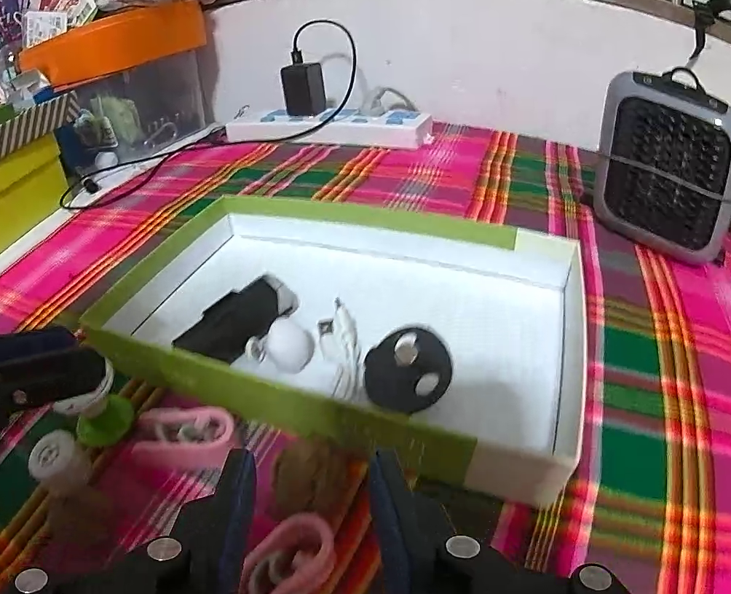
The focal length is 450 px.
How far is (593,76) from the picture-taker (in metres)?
0.451

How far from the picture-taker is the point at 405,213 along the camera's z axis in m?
0.270

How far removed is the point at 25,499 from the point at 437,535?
19.8cm

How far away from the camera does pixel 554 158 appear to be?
1.533ft

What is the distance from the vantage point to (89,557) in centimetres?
13.5

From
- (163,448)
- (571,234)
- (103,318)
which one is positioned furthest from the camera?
(571,234)

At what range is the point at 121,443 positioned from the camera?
7.23 inches

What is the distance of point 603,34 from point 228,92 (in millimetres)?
552

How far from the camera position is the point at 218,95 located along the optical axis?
0.655 m

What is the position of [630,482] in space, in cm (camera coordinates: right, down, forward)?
(11.9, 7.5, 15.8)

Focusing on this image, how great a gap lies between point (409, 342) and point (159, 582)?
154 millimetres

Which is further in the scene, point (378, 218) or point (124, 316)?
point (378, 218)

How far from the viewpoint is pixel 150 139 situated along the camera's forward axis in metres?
0.556

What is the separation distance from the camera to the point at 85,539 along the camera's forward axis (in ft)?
0.463

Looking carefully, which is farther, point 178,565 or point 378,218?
point 378,218

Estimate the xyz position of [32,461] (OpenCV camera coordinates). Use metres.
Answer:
(-0.151, 0.072, 0.151)

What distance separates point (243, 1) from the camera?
55.0cm

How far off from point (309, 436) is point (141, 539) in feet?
0.278

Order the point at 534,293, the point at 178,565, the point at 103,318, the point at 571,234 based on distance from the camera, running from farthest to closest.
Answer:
the point at 571,234 → the point at 534,293 → the point at 103,318 → the point at 178,565

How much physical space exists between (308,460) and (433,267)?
166 mm

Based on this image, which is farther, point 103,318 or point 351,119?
point 351,119

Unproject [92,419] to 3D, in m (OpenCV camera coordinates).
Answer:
(-0.133, 0.058, 0.183)

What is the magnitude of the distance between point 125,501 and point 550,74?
589 mm
